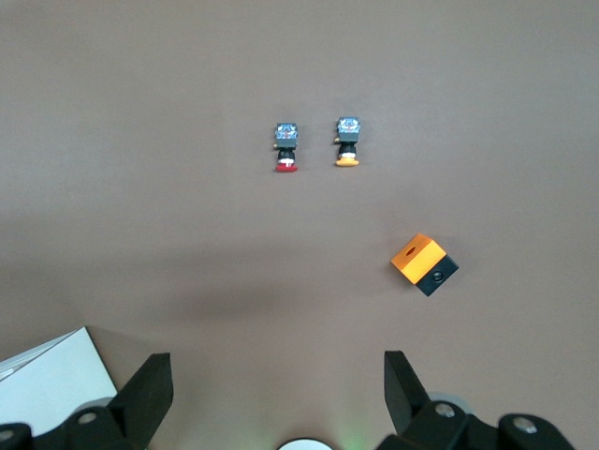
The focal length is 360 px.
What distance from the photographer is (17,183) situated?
648 millimetres

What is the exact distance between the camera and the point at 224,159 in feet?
2.10

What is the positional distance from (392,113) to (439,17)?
17.4cm

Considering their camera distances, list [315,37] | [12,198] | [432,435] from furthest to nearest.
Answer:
[12,198] → [315,37] → [432,435]

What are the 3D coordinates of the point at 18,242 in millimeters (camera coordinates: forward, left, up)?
(662, 524, -29)

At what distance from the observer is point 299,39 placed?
24.02 inches

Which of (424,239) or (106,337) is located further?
(106,337)

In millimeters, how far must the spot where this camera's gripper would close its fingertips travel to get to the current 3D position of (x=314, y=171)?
503

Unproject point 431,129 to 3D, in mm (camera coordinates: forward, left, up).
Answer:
(627, -226, 168)

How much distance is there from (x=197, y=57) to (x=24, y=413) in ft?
1.96

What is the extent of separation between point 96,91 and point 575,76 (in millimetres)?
824

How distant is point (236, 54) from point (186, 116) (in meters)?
0.14

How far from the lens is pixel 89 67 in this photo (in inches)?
24.44

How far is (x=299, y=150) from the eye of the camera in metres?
0.64

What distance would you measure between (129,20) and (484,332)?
84.2 cm

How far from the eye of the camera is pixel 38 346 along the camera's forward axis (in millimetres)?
682

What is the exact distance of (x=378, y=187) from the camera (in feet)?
2.11

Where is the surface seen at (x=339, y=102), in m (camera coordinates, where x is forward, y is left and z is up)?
(0.623, -0.065, 0.213)

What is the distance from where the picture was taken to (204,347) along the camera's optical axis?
685mm

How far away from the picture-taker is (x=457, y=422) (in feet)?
0.32

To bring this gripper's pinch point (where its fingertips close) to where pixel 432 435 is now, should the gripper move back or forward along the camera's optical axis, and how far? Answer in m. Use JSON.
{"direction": "back", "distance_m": 0.070}

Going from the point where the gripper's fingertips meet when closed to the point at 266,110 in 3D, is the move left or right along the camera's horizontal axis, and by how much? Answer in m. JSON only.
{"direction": "left", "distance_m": 0.051}

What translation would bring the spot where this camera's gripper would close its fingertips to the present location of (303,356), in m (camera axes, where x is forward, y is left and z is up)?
(0.522, -0.014, -0.187)

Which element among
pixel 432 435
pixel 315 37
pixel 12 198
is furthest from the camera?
pixel 12 198

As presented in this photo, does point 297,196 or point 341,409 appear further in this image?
point 341,409

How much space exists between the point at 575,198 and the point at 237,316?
0.65 meters

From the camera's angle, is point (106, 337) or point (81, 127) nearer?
point (81, 127)
